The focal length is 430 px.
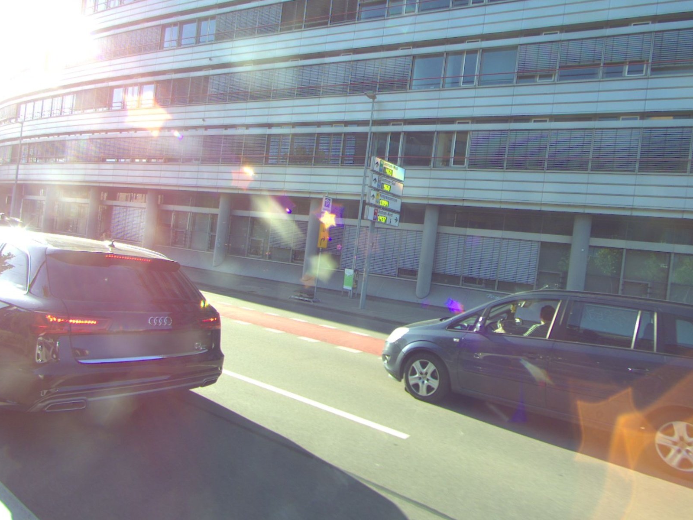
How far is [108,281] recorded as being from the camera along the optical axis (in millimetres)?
3353

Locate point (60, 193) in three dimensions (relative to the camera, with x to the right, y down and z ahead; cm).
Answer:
(-2166, -485, 3404)

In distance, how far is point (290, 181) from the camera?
21378mm

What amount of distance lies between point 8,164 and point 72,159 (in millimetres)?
16660

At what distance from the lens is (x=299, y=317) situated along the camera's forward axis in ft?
40.6

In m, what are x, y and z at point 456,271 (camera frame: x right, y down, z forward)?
(4.80, 0.46, 18.38)

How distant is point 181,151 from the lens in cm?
2528

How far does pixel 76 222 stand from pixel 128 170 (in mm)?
8387

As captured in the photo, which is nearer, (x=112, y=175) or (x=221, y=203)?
(x=221, y=203)

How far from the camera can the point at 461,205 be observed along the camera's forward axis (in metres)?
17.4

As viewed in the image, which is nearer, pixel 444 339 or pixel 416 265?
pixel 444 339

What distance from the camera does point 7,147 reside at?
37.0 metres

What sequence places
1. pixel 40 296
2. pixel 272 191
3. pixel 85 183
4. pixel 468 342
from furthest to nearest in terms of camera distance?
pixel 85 183
pixel 272 191
pixel 468 342
pixel 40 296

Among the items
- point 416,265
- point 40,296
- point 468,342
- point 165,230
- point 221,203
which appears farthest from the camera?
point 165,230

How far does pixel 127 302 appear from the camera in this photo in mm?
3255

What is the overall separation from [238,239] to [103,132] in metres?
12.6

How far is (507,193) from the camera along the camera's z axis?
16.5 m

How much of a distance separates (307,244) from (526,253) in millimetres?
10207

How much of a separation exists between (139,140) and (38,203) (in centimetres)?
1498

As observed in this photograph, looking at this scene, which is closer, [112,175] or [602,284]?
[602,284]

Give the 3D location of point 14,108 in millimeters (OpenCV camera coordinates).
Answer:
(-26820, -11769, 36669)

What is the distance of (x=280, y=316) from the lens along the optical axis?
39.4ft

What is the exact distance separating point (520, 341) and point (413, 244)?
1472 centimetres
